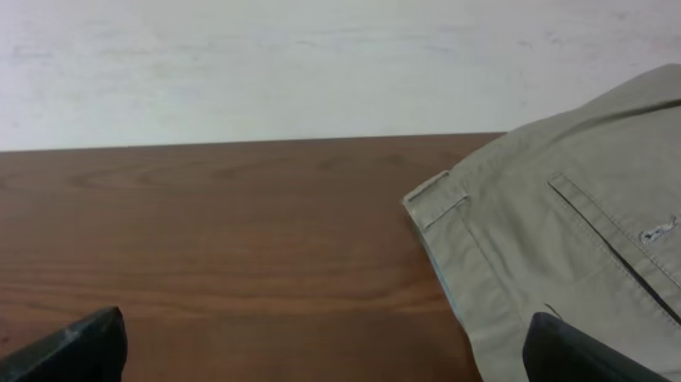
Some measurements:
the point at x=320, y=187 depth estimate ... 49.5 cm.
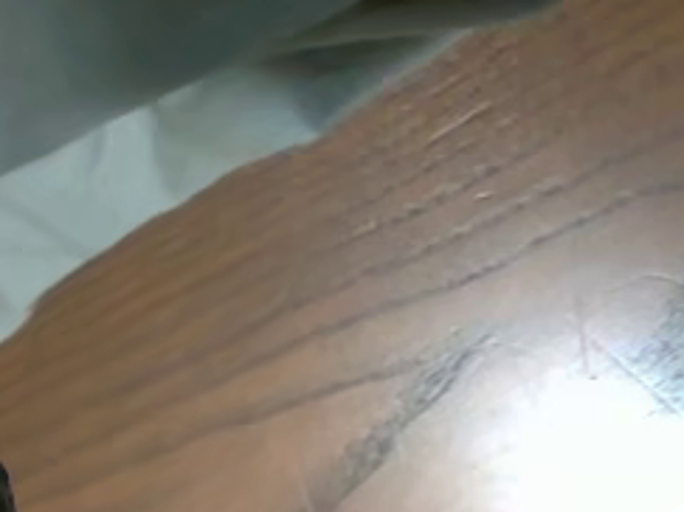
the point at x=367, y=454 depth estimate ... 23.7 cm.
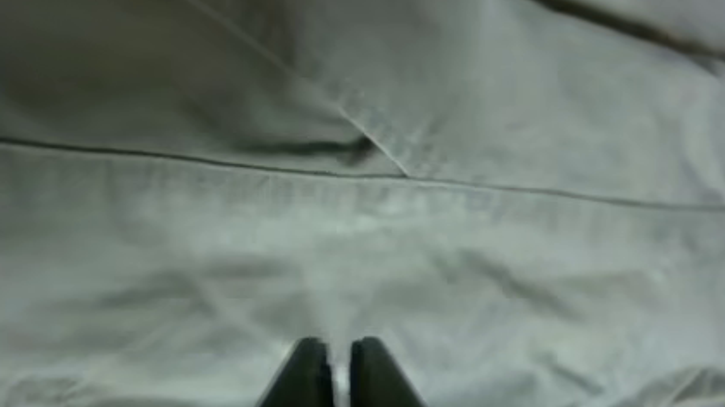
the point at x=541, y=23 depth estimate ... 18.8 cm.
